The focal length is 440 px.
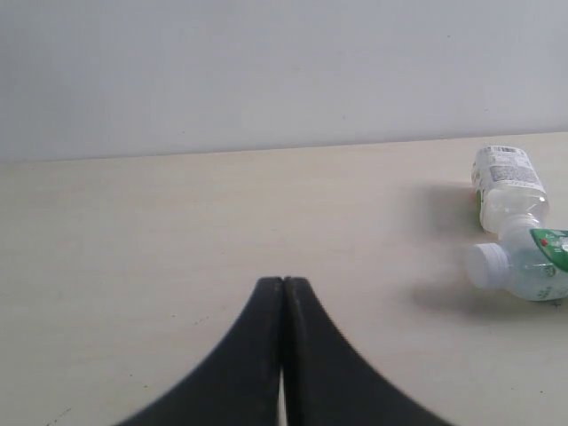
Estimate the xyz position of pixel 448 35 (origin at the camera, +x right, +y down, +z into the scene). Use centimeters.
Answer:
(25.1, -23.8, 66.6)

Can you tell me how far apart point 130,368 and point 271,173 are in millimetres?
345

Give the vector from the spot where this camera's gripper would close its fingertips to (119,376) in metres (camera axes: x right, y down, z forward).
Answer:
(-0.126, 0.108, 0.216)

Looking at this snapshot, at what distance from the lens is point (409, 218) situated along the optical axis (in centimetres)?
52.3

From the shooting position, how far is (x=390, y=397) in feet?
0.217

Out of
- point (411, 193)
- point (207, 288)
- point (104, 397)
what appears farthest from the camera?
point (411, 193)

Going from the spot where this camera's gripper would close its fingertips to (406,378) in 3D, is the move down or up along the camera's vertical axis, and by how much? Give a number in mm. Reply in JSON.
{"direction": "down", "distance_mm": 108}

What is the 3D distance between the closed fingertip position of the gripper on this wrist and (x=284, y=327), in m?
0.023

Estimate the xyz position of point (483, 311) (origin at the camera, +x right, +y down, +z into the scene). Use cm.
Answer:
(17.9, 10.5, 39.3)

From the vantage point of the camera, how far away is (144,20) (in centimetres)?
58.8

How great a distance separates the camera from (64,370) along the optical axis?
0.340 meters

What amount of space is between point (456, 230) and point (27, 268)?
462mm

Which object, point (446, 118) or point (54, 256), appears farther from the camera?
point (446, 118)

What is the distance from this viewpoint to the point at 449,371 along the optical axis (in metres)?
0.337

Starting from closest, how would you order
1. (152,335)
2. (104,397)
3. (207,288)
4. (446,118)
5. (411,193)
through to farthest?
(104,397)
(152,335)
(207,288)
(411,193)
(446,118)

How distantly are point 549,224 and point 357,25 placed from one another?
14.40 inches

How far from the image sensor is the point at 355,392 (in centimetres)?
6.7

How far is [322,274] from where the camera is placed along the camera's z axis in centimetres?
43.5

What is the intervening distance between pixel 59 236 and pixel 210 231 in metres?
0.168

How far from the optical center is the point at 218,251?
468 mm

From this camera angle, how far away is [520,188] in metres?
0.466

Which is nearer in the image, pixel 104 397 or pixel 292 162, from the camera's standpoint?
pixel 104 397

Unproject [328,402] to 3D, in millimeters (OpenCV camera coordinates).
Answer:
(7, 30, 63)

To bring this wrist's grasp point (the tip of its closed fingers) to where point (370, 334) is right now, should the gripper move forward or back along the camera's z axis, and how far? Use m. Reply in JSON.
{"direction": "forward", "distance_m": 0.249}

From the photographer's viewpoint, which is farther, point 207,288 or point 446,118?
point 446,118

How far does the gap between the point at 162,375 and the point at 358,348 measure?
0.155m

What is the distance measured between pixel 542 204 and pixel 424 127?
1.013ft
